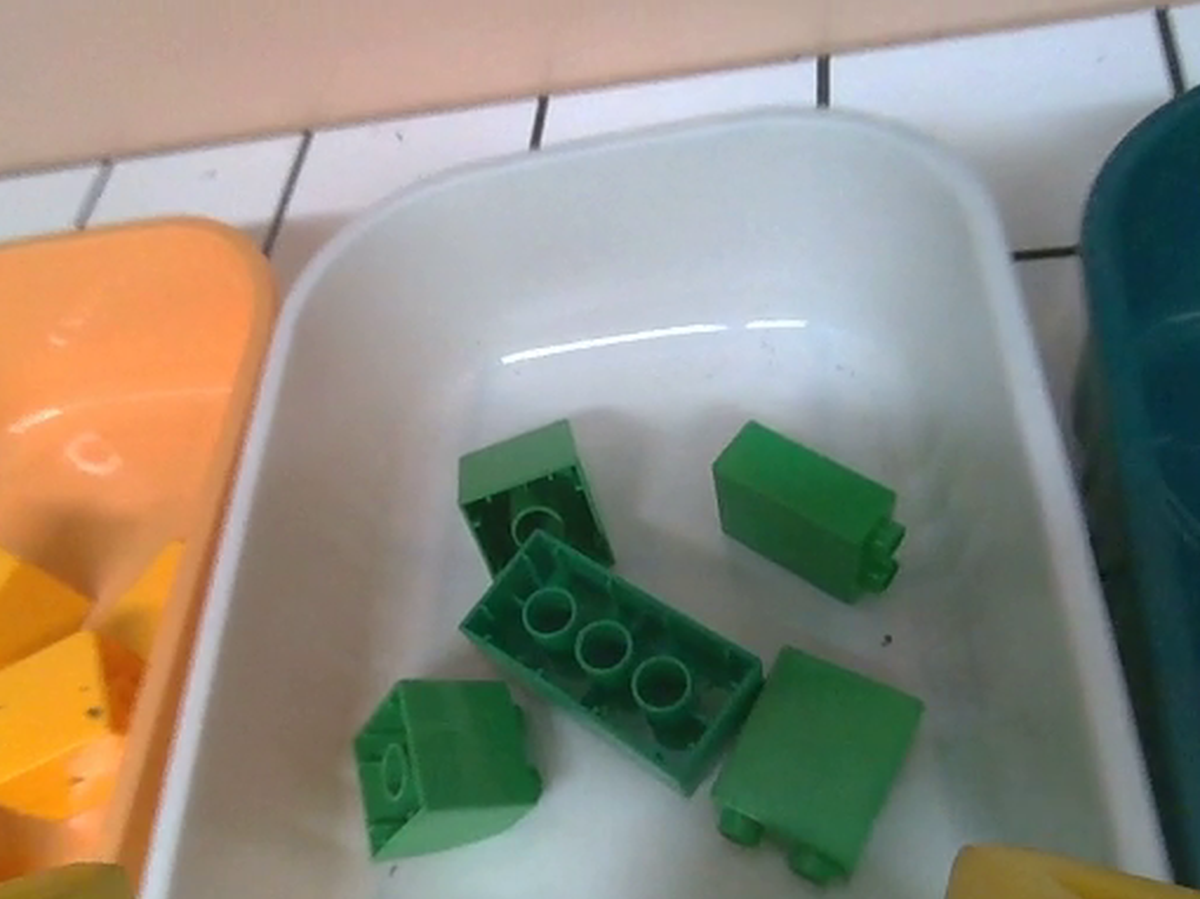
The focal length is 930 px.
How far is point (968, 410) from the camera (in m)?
0.19
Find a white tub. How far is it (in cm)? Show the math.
Pixel: (987, 252)
Edge pixels: (205, 615), (1104, 615)
Size in pixels = 1104 − 205 = 899 px
Real size ≈ 16.3 cm
Depth = focal length × real size / size in pixels = 930 × 16.3 / 899 = 16.9 cm
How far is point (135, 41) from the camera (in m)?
0.35
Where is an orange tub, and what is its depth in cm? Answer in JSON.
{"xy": [48, 300], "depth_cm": 28.8}
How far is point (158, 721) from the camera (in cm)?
18.3
